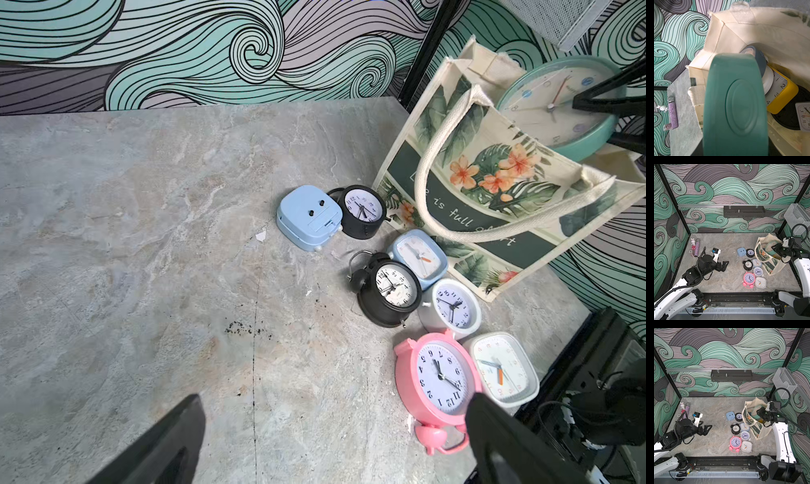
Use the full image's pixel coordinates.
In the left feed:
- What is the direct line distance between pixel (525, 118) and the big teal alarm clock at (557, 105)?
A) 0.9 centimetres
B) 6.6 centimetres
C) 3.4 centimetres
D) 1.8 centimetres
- C) 3.4 centimetres
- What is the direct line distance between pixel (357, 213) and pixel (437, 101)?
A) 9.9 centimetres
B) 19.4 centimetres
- B) 19.4 centimetres
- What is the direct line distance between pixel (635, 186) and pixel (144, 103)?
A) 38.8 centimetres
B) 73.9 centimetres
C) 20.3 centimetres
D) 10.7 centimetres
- B) 73.9 centimetres
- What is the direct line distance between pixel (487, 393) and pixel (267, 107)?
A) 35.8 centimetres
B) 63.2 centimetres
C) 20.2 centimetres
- B) 63.2 centimetres
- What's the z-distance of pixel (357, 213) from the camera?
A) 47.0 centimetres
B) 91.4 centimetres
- A) 47.0 centimetres
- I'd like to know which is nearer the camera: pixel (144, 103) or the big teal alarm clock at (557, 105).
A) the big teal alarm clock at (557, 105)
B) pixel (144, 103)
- A) the big teal alarm clock at (557, 105)
